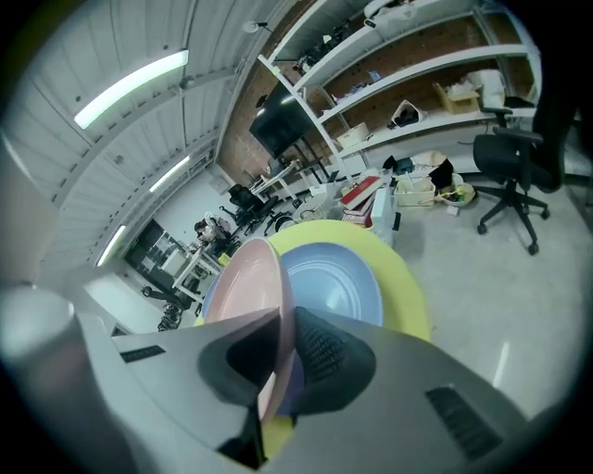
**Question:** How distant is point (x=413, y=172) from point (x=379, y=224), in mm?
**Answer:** The distance is about 891 millimetres.

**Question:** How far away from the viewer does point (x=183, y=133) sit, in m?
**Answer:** The depth is 2.074 metres.

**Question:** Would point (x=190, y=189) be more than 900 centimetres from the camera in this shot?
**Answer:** Nope.

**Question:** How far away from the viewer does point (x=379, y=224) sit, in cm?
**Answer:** About 64.5 centimetres from the camera.

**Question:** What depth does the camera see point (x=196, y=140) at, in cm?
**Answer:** 274.3 centimetres from the camera.

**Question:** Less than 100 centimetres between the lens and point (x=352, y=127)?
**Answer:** Nope.

